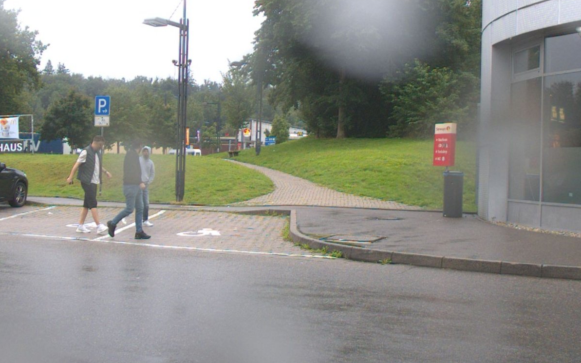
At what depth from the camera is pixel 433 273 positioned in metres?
10.5

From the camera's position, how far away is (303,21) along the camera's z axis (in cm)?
4153

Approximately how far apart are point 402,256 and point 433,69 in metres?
34.0

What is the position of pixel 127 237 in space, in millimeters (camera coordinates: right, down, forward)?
(-3112, 1027, 14956)

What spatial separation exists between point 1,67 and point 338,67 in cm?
2240

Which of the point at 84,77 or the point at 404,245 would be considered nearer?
the point at 404,245

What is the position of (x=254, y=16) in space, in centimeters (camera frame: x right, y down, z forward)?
(-209, -918, 4567)

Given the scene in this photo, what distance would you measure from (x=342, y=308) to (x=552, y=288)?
3028mm

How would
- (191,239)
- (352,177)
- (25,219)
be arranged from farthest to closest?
(352,177), (25,219), (191,239)

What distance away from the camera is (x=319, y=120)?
5390 centimetres

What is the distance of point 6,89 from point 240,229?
147 feet

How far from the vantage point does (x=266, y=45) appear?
4419 cm

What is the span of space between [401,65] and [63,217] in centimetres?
3066

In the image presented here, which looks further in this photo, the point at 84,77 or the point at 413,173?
the point at 413,173

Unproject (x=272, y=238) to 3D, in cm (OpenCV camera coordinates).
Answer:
(-32, 99, 1447)

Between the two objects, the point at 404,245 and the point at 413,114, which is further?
the point at 413,114

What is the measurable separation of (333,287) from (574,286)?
292 centimetres

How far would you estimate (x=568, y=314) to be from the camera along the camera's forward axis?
26.1 ft

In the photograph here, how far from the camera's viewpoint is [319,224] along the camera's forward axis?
1559 cm

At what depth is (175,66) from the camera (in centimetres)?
2302

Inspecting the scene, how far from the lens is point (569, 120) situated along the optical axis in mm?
22410

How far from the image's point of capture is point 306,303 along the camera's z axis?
8.23 meters

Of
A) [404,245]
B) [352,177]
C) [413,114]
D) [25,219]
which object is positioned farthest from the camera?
[413,114]
